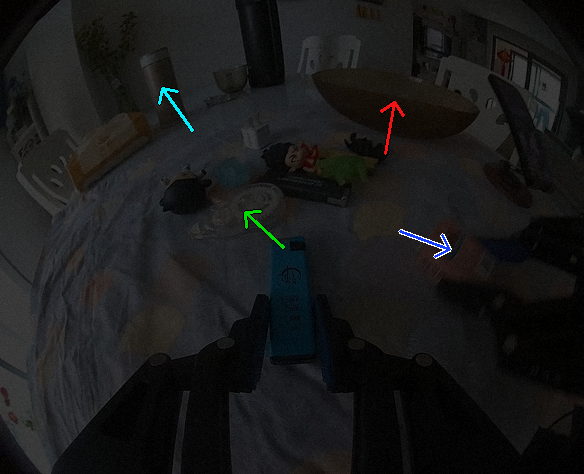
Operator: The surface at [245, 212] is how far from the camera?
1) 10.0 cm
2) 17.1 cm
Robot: 2) 17.1 cm
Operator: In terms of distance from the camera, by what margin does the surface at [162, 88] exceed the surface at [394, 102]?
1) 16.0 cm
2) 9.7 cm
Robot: 1) 16.0 cm
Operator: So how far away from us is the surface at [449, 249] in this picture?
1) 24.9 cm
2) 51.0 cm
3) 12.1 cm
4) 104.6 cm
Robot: 3) 12.1 cm
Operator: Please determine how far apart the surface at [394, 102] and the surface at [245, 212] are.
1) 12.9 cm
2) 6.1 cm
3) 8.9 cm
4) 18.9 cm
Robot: 4) 18.9 cm
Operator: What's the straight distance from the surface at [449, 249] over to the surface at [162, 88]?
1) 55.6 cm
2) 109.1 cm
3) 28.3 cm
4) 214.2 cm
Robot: 1) 55.6 cm
